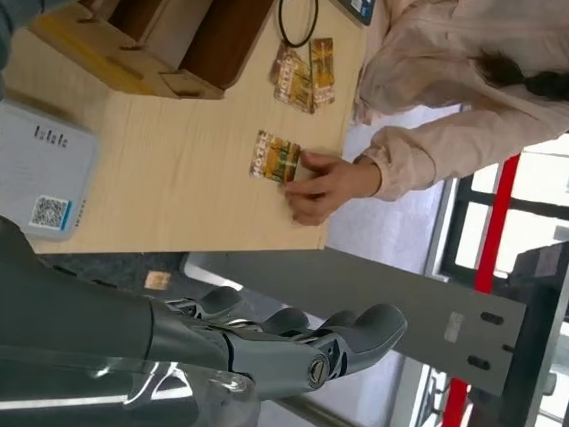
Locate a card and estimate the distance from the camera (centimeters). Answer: (273, 157), 53 cm
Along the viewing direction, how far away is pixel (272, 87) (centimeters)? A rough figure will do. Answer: 50 cm
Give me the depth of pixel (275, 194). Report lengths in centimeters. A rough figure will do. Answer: 55 cm
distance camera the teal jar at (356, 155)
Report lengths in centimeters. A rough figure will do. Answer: No teal jar in view, so I can't say.
